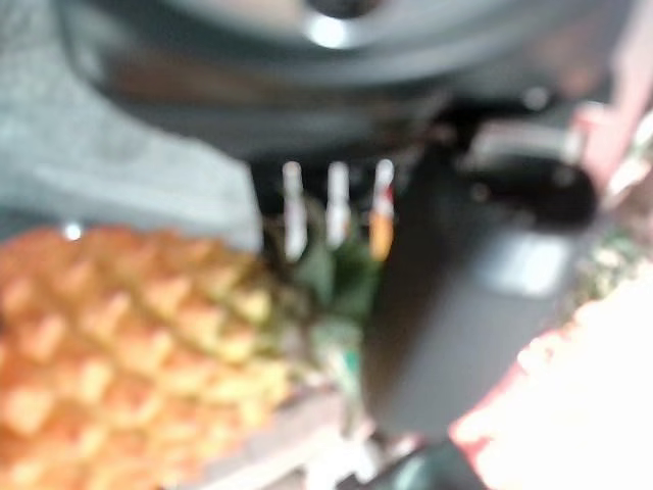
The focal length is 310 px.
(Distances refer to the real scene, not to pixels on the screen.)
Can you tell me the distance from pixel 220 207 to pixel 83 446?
24.52 inches

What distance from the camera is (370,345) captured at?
0.085 metres

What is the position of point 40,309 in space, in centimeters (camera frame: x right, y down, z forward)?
(-9.2, 1.6, 9.5)

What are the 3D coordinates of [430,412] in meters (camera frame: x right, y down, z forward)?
(0.024, 0.042, 0.083)

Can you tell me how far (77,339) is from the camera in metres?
0.092

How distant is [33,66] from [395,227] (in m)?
0.528

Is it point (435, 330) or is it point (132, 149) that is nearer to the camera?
point (435, 330)

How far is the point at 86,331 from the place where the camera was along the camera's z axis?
9.5 cm

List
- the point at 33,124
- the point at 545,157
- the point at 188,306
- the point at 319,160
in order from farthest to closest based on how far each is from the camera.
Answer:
1. the point at 33,124
2. the point at 188,306
3. the point at 319,160
4. the point at 545,157

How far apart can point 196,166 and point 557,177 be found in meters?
0.607

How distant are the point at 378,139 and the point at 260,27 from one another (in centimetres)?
3.3

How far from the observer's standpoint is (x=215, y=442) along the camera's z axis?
10.5 cm

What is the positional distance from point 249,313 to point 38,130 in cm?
51.4

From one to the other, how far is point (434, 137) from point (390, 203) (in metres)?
0.050

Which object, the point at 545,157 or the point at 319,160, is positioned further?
the point at 319,160

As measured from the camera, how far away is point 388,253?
70mm

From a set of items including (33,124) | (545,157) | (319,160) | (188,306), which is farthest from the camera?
(33,124)

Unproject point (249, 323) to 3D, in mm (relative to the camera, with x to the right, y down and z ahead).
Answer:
(-33, 24, 111)

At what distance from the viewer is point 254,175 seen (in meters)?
0.099

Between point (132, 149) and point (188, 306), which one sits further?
point (132, 149)

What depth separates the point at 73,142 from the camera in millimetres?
442

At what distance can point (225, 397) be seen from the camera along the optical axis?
4.15 inches

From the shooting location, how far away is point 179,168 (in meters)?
0.547
